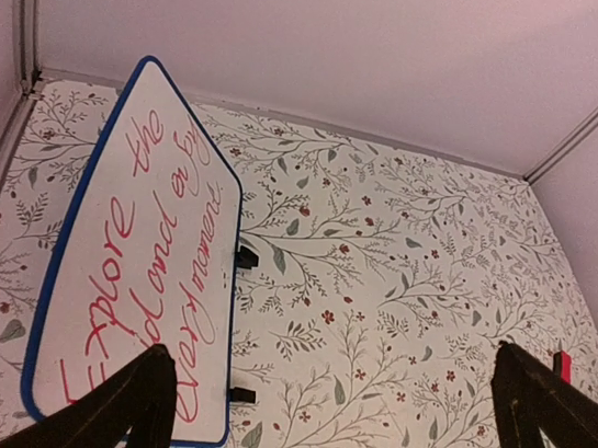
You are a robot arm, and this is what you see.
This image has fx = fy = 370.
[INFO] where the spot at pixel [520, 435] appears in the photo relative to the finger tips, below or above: Below.
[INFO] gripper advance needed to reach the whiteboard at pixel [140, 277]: 4.6 inches.
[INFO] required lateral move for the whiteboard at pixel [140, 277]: Left.
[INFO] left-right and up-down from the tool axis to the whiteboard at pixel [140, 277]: 5.3 inches left, 2.9 inches down.
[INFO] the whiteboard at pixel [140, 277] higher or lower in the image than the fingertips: Higher.
